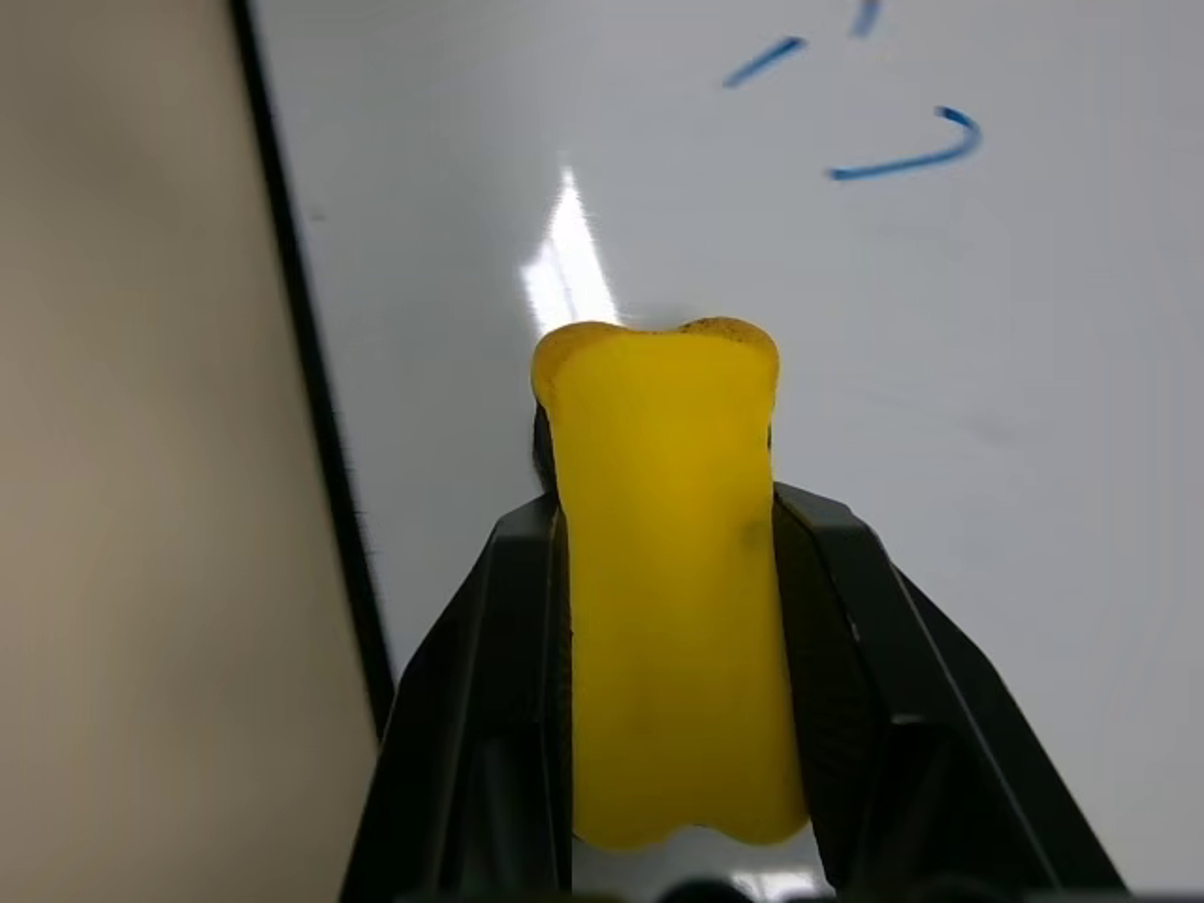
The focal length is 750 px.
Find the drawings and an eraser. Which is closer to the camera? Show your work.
Drawings: at (907, 164), depth ≈ 14.4 cm
Eraser: at (672, 621), depth ≈ 8.5 cm
Compare the depths: 8.5 < 14.4
Closer to the camera: eraser
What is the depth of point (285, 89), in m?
0.14
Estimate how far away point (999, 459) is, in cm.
13.1
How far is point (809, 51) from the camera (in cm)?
14.9
